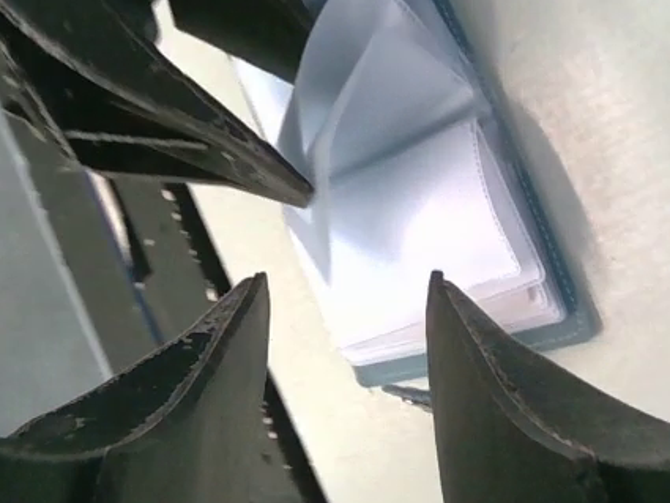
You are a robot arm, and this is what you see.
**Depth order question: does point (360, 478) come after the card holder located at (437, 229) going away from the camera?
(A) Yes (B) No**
A

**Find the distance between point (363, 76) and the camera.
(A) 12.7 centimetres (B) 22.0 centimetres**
B

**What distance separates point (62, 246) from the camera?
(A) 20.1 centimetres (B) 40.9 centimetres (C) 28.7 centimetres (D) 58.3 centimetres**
B

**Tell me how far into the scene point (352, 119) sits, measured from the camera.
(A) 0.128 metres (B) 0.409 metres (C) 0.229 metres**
C

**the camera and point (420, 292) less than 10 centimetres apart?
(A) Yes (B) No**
B

